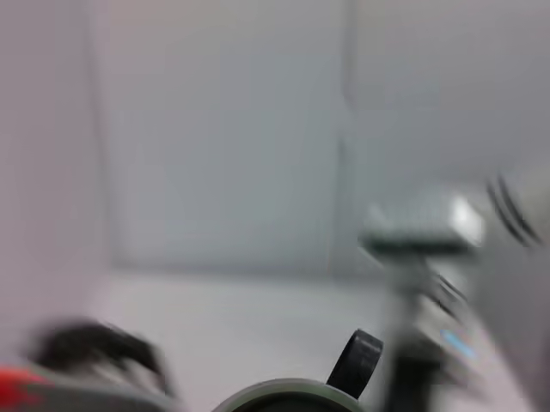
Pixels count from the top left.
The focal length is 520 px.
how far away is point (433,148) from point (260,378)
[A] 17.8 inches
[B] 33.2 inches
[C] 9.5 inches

A

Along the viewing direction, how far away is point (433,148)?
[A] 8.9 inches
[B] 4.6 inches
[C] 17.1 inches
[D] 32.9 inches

D

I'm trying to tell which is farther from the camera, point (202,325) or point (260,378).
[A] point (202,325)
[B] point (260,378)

A

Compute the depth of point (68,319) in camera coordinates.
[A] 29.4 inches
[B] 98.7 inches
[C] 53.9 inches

A

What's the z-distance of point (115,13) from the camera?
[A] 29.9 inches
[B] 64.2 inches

A

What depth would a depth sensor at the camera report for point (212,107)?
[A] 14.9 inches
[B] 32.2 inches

B

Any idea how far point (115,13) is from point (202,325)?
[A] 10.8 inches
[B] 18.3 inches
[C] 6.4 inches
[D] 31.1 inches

B

